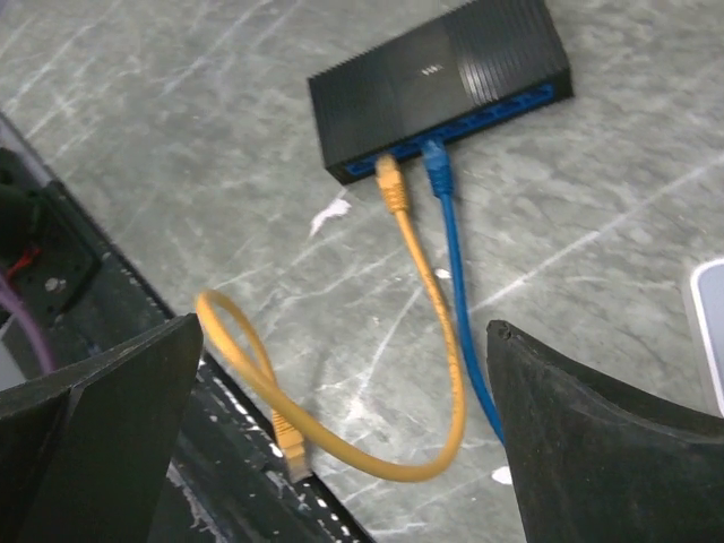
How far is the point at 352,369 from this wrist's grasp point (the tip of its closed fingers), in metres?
0.138

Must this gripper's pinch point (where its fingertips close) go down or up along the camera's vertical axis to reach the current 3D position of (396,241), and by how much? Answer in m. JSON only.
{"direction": "up", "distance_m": 0.035}

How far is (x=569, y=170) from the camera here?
0.255 m

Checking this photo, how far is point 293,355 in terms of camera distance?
299mm

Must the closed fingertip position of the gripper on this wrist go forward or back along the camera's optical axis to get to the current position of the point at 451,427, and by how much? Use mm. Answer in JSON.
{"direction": "forward", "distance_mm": 99}

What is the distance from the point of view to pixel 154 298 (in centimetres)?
35.9

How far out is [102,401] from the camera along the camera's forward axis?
0.307 feet

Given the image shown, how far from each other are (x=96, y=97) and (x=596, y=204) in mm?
417

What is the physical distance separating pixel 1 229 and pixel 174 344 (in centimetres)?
34.7

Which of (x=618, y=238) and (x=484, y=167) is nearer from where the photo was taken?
(x=618, y=238)

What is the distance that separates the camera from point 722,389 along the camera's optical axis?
192 millimetres

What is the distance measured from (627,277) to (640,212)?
3.3cm

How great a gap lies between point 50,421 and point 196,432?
256 millimetres

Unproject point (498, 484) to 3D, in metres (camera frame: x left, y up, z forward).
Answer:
(-0.066, -0.104, 0.239)

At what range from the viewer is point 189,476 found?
1.011ft

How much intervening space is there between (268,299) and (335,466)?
10.9cm

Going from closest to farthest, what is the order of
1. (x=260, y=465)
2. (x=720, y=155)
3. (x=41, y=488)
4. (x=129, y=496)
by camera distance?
(x=41, y=488) → (x=129, y=496) → (x=720, y=155) → (x=260, y=465)

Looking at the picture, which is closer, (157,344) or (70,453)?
(70,453)

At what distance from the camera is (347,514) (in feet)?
0.880

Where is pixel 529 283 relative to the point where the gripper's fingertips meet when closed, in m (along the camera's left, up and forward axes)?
(-0.093, 0.012, 0.103)

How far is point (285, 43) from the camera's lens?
1.156ft

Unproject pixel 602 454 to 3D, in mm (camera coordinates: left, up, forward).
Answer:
(-38, -29, 78)

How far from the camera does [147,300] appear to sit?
1.164 feet

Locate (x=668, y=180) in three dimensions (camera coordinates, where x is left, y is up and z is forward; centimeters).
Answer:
(-14.7, 4.4, 23.5)

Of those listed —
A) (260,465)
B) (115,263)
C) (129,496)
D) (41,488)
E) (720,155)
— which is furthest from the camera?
(115,263)

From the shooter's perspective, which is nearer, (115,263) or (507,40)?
(507,40)

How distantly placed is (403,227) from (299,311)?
8.5 cm
